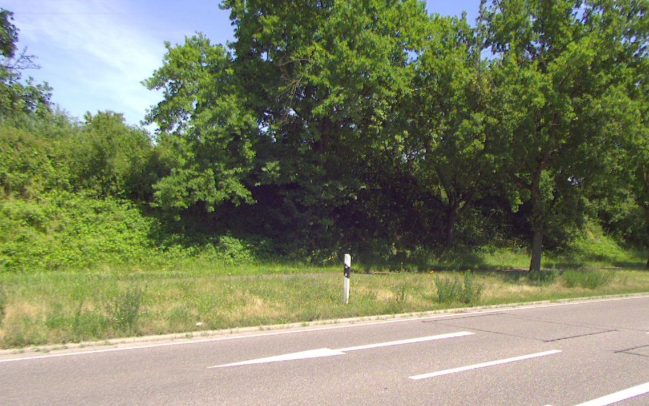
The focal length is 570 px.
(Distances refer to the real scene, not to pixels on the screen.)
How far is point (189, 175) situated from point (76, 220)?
13.7 feet

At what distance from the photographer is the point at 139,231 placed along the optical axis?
20036 mm

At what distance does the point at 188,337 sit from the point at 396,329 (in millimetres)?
3581

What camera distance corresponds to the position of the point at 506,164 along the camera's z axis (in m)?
20.2

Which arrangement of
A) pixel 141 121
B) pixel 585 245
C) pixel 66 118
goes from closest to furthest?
1. pixel 141 121
2. pixel 66 118
3. pixel 585 245

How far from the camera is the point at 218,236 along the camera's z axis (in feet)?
69.8

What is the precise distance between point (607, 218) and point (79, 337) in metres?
49.4

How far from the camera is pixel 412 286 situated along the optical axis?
49.4 ft

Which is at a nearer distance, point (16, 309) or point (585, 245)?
point (16, 309)

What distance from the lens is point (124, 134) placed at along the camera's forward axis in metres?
24.1

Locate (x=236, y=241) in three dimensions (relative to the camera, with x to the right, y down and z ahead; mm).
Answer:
(-3298, 1417, 21175)

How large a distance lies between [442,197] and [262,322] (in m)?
27.2

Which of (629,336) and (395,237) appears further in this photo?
(395,237)

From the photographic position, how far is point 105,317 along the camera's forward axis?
8558 mm

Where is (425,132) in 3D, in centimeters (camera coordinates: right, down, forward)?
(407, -269, 2309)

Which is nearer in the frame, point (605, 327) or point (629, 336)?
point (629, 336)

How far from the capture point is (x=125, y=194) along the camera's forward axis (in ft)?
74.2

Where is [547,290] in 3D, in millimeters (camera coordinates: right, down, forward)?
(6313, 2408, 16026)

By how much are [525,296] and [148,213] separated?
14815 millimetres

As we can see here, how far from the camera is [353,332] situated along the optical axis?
30.7 feet

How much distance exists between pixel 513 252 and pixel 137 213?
68.1 feet

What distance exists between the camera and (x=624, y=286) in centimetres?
1862

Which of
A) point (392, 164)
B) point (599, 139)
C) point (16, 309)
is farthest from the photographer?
point (392, 164)
